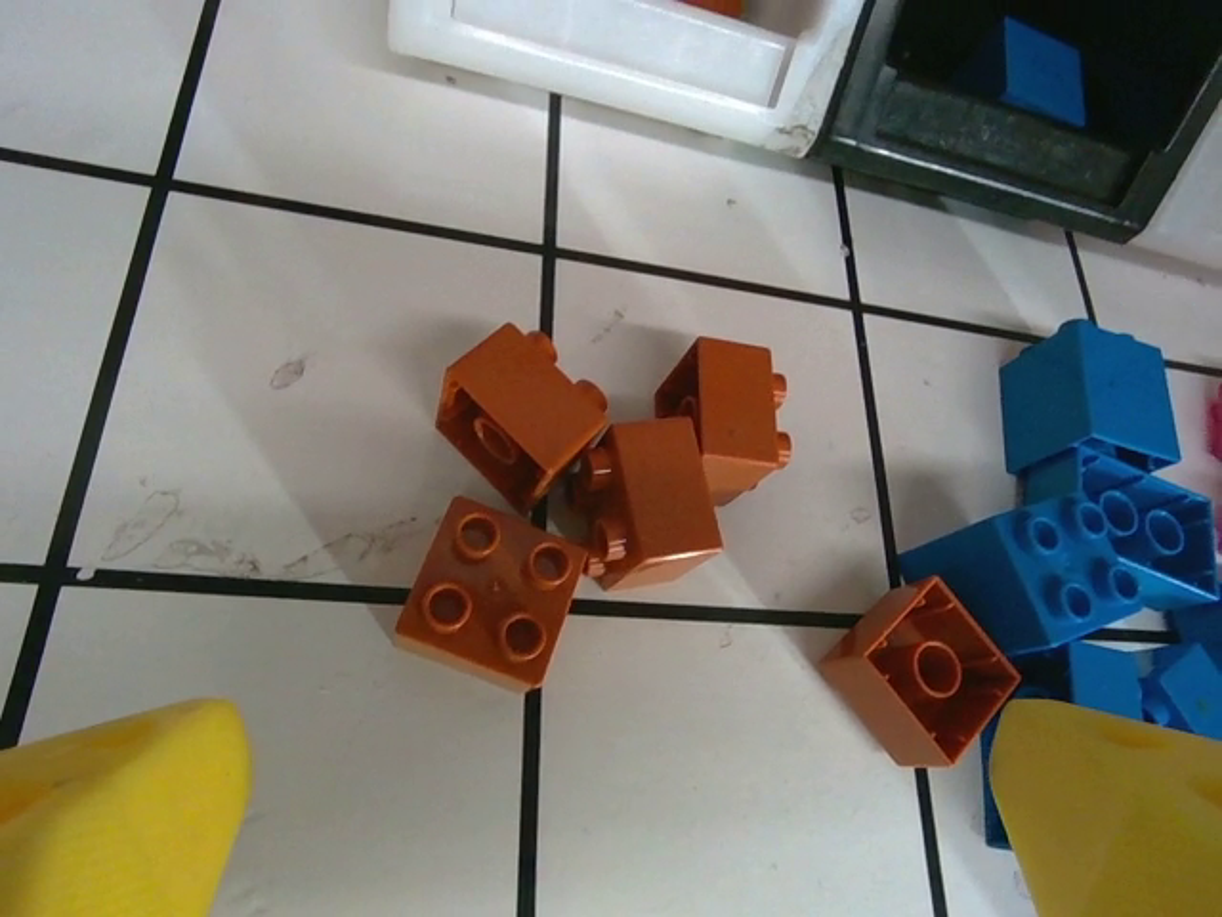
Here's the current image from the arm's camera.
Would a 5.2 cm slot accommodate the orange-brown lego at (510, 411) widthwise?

yep

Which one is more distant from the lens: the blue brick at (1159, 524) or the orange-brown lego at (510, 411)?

the blue brick

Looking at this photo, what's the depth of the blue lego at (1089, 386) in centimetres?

21.1 cm

